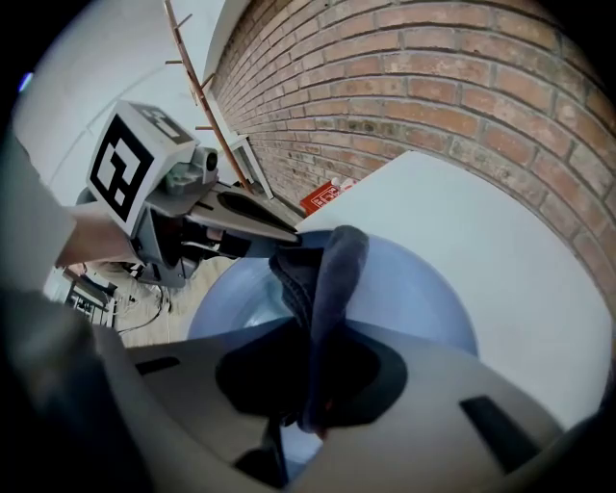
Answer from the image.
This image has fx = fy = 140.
| the dark blue cloth @ (331, 271) observed depth (cm) | 10 |
| the dark blue cloth @ (331, 271) ↔ the surface at (312, 189) distance (cm) | 87 |
| the surface at (312, 189) camera range (cm) | 88 |
| estimated depth of the surface at (328, 192) (cm) | 60 |
| the surface at (278, 134) depth estimate (cm) | 74 |
| the surface at (241, 138) observed depth (cm) | 111 |
